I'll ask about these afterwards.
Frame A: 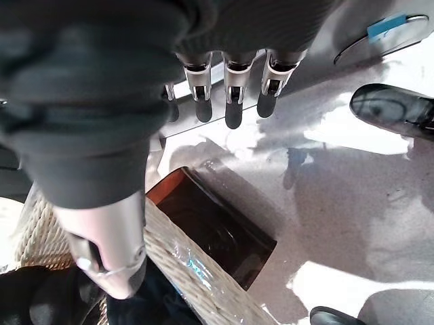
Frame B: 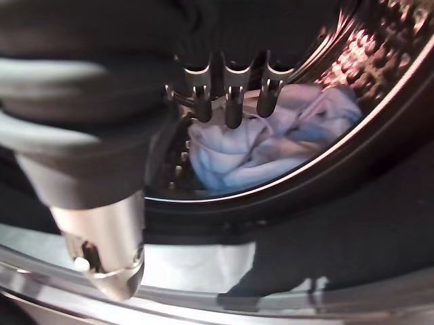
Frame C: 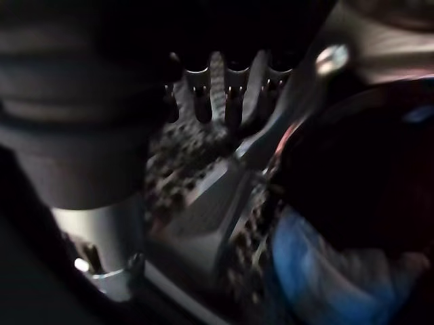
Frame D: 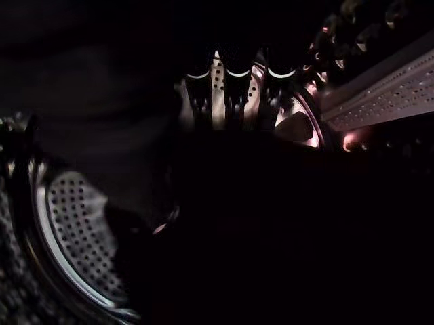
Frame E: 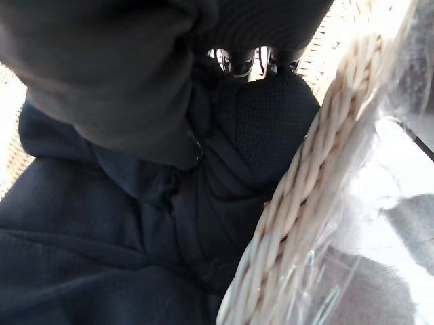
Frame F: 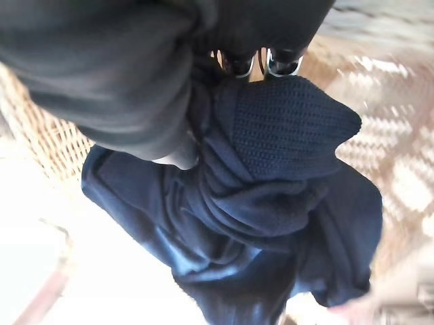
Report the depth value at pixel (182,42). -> Around 0.064m.
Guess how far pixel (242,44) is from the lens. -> About 0.081m.
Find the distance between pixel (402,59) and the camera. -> 0.205m or so.
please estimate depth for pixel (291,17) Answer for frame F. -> Pixel (291,17) sits about 0.070m away.
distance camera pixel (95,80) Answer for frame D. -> 0.066m from the camera.
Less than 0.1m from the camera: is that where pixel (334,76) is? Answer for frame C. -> No
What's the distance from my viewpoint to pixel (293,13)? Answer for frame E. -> Around 0.070m.
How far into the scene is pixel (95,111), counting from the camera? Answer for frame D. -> Somewhere near 0.079m.
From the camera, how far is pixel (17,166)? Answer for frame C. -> That's 0.182m.
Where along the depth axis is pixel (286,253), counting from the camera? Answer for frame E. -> Depth: 0.107m.
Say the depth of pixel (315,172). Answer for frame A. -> Roughly 0.470m from the viewpoint.
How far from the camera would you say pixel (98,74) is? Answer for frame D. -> It's about 0.064m away.
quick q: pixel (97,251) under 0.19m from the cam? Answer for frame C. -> Yes
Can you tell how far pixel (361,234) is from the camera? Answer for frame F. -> The camera is 0.112m from pixel (361,234).
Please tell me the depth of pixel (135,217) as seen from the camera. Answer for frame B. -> Pixel (135,217) sits about 0.073m away.
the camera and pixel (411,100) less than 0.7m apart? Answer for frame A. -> Yes
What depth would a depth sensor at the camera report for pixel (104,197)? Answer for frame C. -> Pixel (104,197) sits about 0.070m away.
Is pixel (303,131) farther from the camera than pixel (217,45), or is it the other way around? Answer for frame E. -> Pixel (303,131).
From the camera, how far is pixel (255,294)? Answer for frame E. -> Roughly 0.115m.
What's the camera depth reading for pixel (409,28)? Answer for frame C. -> I'd estimate 0.153m.
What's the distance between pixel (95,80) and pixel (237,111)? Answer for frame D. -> approx 0.080m
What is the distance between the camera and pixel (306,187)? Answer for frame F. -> The camera is 0.089m from pixel (306,187).
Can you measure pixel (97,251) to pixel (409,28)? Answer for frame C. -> 0.246m or so.
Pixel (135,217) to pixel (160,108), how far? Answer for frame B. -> They're about 0.037m apart.
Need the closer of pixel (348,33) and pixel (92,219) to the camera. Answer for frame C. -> Pixel (92,219).
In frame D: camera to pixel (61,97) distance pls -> Looks like 0.070m.
